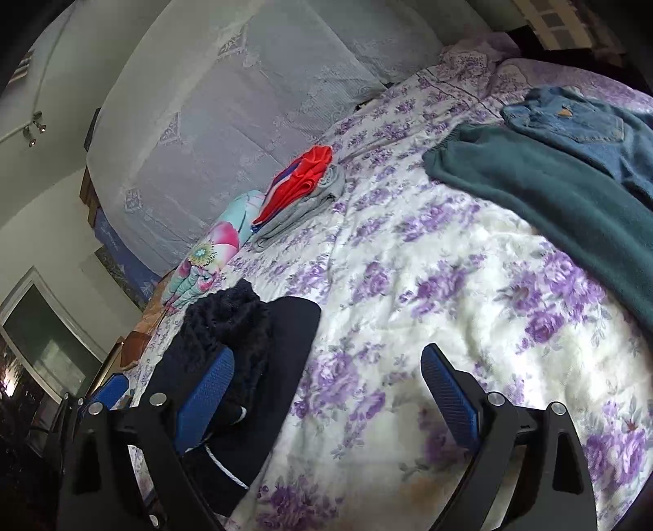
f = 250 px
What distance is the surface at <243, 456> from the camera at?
5 inches.

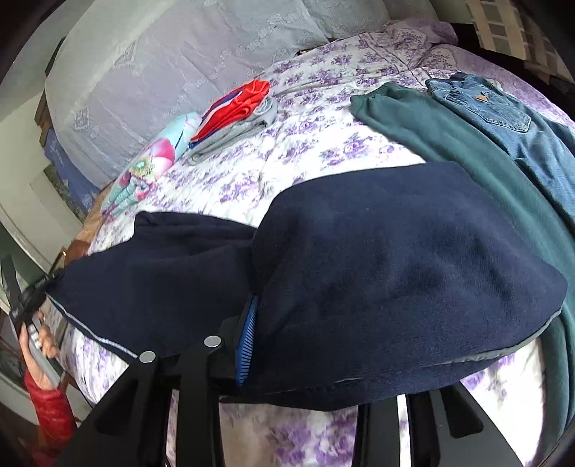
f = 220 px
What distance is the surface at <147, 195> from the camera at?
21 inches.

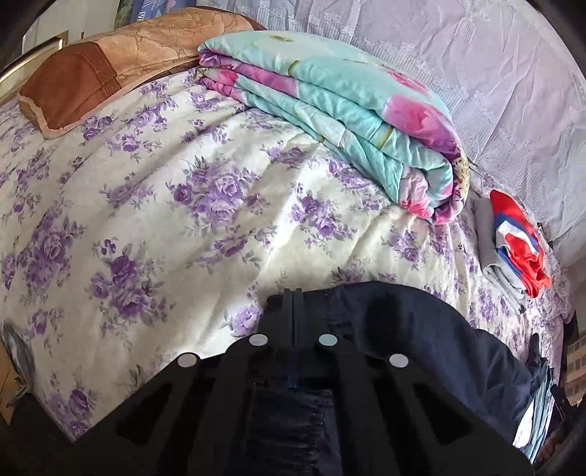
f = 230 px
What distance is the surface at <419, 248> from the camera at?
9 inches.

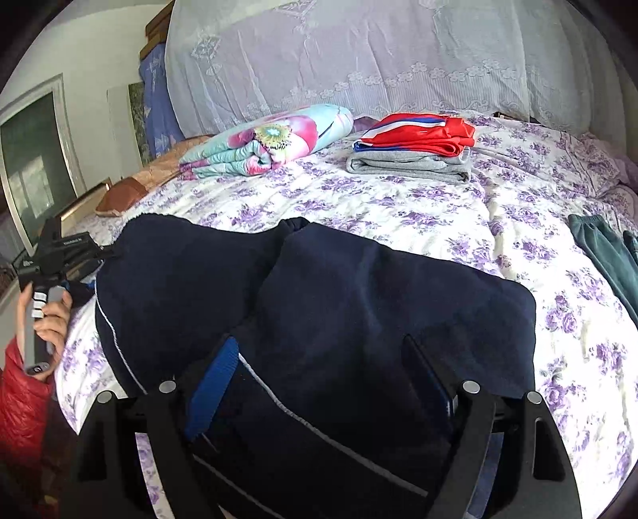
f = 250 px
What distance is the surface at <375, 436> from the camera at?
4 inches.

